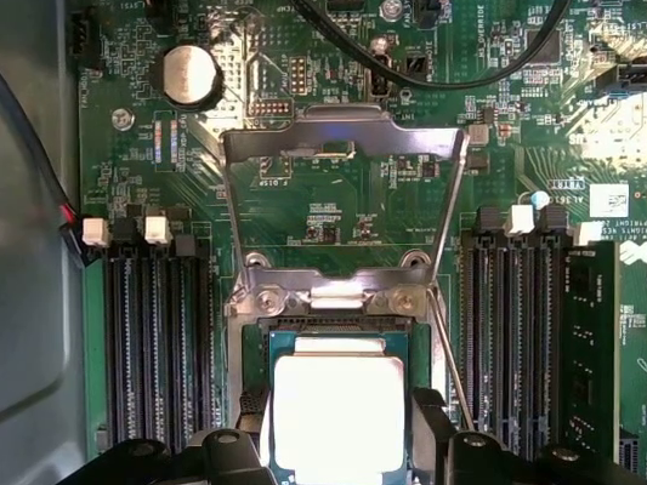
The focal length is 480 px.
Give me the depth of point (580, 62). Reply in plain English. Point (580, 62) appears at a camera distance of 17.0 cm.
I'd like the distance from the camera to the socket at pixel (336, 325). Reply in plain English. The depth of the socket at pixel (336, 325) is 16.0 cm.
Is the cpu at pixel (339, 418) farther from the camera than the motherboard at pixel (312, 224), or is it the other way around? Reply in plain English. Ranking the cpu at pixel (339, 418) and the motherboard at pixel (312, 224) by depth, the farther comes out as the motherboard.
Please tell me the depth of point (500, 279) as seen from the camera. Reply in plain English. The depth of point (500, 279) is 16.4 cm.
